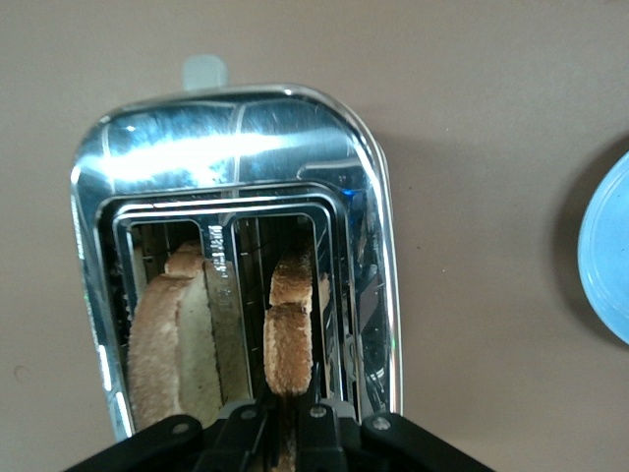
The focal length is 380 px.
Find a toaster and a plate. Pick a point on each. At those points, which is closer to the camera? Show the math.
Toaster: pixel (232, 169), depth ≈ 16.0 cm
Plate: pixel (603, 236), depth ≈ 29.8 cm
Depths: 16.0 < 29.8
Closer: toaster
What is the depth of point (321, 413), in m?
0.117
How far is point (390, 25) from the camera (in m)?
0.305
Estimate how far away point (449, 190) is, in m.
0.322
